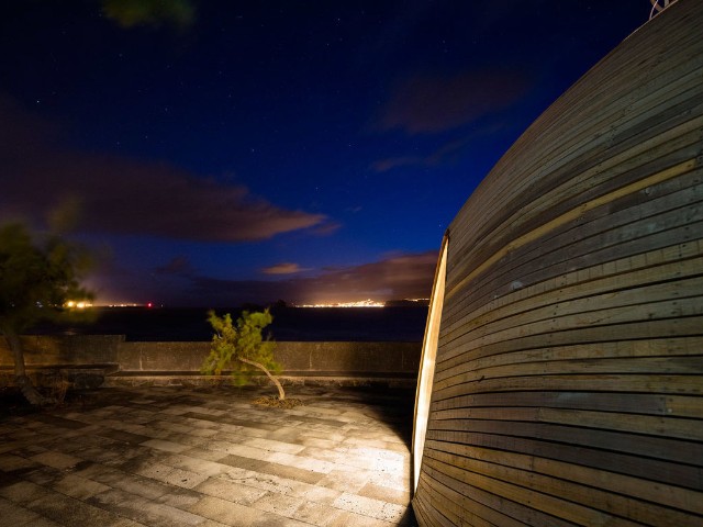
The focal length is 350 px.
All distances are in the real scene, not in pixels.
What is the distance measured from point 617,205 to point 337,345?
10.5m

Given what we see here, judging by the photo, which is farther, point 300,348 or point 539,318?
point 300,348

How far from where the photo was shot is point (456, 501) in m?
3.28

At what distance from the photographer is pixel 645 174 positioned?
7.62ft

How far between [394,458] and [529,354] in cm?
437

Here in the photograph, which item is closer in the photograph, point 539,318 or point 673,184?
point 673,184

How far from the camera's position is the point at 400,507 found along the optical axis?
15.3 feet

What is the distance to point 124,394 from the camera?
34.0 feet

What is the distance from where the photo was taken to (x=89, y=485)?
5.20m

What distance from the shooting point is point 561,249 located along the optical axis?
279 cm

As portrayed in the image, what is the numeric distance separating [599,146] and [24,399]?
13.9m

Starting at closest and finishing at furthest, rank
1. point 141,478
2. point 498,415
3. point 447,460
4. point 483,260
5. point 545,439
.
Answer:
1. point 545,439
2. point 498,415
3. point 447,460
4. point 483,260
5. point 141,478

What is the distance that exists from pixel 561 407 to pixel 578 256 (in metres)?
1.07

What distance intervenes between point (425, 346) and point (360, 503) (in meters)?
2.75

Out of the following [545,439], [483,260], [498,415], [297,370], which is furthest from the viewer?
[297,370]

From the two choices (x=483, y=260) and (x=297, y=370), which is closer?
(x=483, y=260)

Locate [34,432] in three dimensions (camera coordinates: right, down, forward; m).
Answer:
(-6.75, 3.59, 7.47)

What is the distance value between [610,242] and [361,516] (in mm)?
4250

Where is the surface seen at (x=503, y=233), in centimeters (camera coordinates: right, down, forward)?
(175, -35, 407)

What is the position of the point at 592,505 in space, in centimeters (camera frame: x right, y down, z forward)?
(132, 133, 195)

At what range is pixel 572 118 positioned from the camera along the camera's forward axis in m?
3.61

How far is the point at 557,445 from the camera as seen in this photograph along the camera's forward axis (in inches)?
88.2

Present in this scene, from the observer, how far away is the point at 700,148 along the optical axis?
2.05 meters
